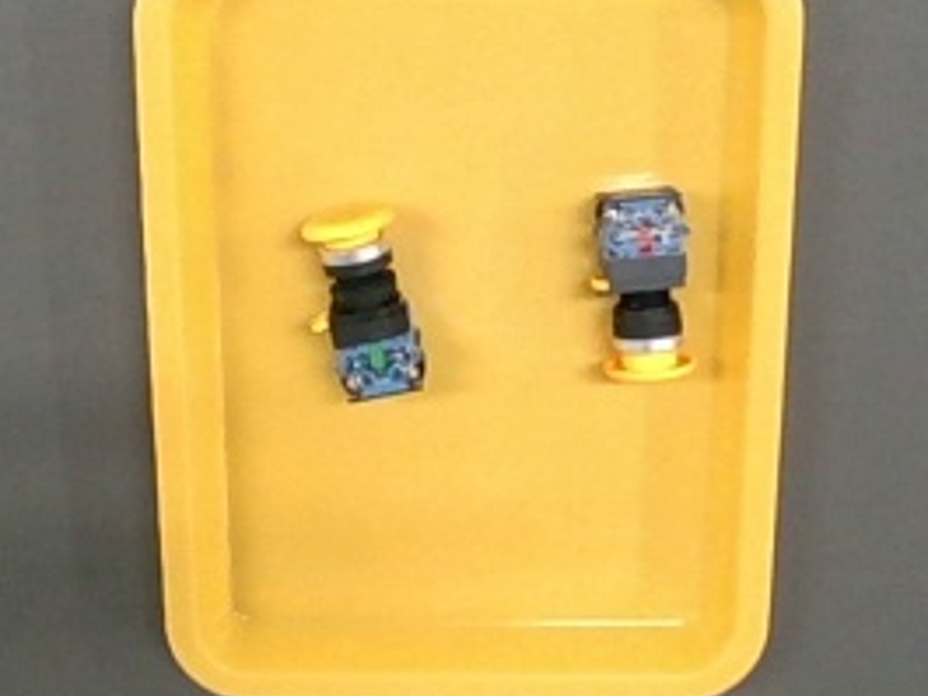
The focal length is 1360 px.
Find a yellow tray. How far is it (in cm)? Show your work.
Position in the image: (530, 529)
Endpoints: (152, 316), (786, 316)
Span in pixels = 786 - 152 = 634 px
Physical span ≈ 26.4 cm
Depth = focal length × physical span / span in pixels = 1360 × 26.4 / 634 = 56.6 cm
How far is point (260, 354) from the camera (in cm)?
59.5
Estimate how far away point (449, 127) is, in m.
0.57
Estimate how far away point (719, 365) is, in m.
0.59
